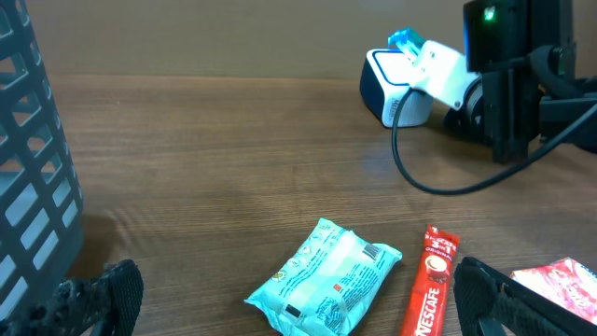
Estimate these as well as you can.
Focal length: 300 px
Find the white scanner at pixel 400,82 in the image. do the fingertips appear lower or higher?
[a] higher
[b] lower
b
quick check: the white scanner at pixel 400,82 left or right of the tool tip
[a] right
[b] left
a
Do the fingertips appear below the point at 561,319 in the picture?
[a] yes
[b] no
b
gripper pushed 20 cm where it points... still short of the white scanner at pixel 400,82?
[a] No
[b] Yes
b
